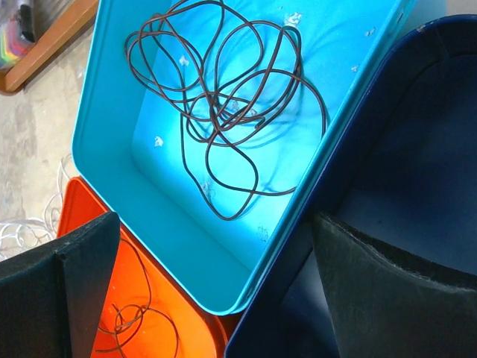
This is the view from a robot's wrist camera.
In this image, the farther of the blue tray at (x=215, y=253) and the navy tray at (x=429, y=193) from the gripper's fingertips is the navy tray.
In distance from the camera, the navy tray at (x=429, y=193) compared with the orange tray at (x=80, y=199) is closer.
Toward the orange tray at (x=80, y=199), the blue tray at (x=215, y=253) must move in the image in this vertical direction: up.
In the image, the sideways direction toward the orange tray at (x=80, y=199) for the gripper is left.
